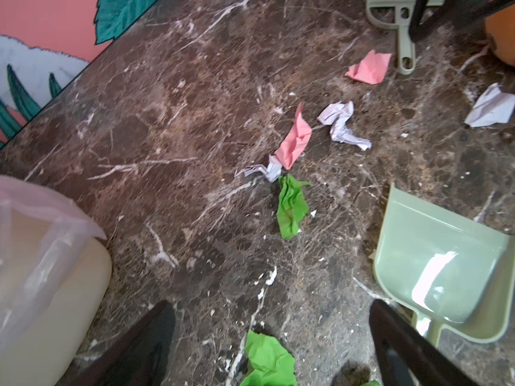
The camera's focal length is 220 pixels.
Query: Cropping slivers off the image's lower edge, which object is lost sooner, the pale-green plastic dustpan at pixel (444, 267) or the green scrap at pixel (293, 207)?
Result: the pale-green plastic dustpan
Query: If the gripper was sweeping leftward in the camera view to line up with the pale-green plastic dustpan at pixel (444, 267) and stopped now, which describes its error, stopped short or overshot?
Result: overshot
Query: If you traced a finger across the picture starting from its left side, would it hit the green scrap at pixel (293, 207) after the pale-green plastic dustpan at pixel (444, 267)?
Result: no
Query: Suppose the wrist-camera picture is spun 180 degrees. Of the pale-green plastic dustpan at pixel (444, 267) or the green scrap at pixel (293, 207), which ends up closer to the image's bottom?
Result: the green scrap
